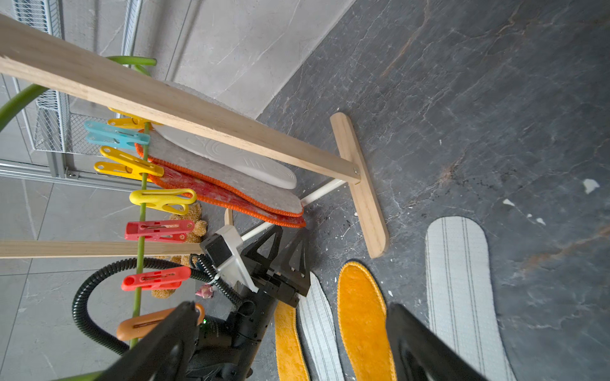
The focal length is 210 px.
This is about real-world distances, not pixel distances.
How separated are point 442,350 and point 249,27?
0.509 metres

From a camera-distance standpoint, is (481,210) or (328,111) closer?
(481,210)

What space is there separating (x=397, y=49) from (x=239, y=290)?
0.392 m

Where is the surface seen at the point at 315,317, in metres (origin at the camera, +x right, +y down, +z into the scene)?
(0.035, 0.196, 0.354)

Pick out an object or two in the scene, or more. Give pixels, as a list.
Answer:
- white insole (237, 155)

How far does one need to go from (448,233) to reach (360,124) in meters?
0.190

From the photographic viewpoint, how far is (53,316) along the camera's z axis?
23.12 inches

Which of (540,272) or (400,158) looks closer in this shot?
(540,272)

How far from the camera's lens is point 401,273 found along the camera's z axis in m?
0.267

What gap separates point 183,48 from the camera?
1.409 ft

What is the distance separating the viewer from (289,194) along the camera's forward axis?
0.356 meters

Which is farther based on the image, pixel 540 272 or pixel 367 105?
pixel 367 105

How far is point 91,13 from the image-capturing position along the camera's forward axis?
1.183ft

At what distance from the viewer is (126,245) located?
451mm

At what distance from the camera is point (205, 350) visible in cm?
23.7

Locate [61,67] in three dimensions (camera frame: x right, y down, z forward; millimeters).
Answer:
(-132, -66, 121)

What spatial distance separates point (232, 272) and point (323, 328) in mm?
176

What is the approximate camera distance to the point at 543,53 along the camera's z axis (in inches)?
7.88
